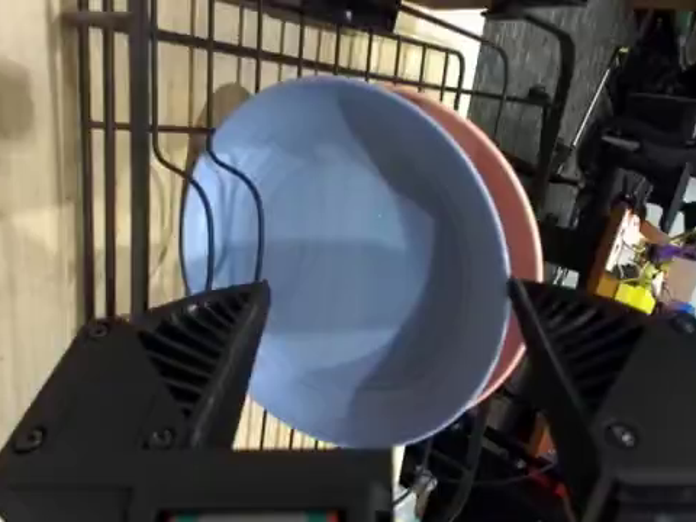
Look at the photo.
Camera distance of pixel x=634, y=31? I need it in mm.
3213
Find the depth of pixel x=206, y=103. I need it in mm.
276
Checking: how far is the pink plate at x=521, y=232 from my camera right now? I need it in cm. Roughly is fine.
23
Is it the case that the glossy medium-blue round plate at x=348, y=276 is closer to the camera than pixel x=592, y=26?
yes
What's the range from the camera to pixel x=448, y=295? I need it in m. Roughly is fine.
0.24
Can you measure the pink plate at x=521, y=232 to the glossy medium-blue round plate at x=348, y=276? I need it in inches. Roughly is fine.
3
